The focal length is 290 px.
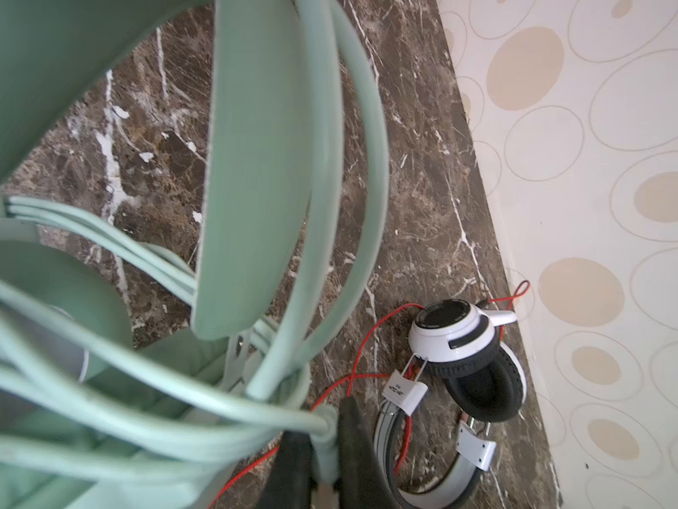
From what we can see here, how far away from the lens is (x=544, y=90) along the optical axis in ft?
1.45

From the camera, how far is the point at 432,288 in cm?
42.5

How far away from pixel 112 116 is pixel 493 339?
0.42 meters

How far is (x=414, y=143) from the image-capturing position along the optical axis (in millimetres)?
441

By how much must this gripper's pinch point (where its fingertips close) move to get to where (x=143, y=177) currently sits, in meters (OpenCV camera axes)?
(-0.165, -0.112, 0.145)

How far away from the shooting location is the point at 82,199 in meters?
0.21

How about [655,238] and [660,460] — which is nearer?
[655,238]

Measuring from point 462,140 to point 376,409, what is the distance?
43.3cm

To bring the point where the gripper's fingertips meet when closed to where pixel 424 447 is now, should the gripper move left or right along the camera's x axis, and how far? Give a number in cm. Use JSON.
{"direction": "right", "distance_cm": 11.6}

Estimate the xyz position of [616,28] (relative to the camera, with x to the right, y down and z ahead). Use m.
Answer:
(0.346, -0.265, 0.371)

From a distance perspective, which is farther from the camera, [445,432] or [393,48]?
[393,48]

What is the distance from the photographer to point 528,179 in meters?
0.48

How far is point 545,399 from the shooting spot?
54.1 cm

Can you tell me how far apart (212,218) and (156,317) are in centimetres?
22.0

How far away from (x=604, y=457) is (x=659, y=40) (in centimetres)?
56.5

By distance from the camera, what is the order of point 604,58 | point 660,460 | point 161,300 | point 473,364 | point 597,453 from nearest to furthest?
point 161,300
point 473,364
point 604,58
point 660,460
point 597,453

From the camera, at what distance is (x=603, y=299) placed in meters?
0.45

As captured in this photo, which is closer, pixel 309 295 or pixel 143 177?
pixel 309 295

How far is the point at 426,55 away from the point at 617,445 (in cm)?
66.0

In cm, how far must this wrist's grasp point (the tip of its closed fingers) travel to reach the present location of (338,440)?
2.0

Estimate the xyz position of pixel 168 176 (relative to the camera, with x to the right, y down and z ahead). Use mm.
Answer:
(-155, -66, 250)

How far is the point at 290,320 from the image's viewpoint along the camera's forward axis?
65 millimetres

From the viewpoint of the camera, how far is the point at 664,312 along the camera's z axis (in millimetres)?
399

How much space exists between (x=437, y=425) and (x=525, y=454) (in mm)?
234

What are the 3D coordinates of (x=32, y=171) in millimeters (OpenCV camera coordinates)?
(-229, -58, 201)

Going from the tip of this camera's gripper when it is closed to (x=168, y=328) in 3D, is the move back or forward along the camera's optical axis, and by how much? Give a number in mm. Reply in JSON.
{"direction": "forward", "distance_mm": 143}

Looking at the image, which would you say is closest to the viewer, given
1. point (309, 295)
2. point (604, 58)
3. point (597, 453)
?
point (309, 295)
